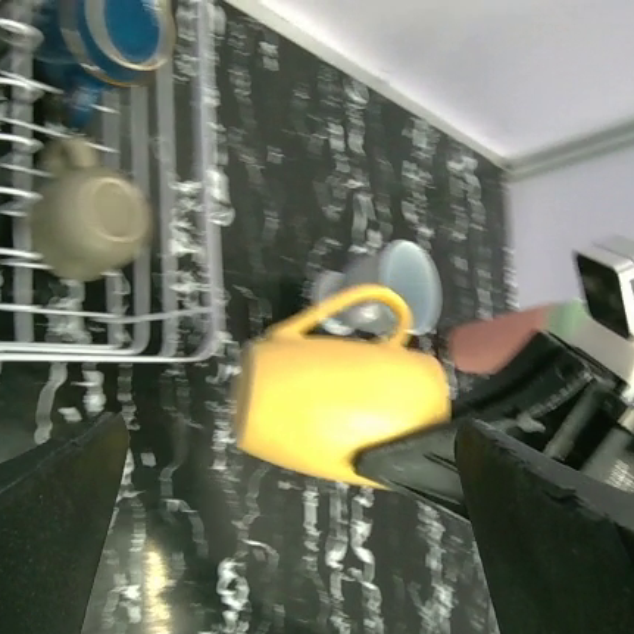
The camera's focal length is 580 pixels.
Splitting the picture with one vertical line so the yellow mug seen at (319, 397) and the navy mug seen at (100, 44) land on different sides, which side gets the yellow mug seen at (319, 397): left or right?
right
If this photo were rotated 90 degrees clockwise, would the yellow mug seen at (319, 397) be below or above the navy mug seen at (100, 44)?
below
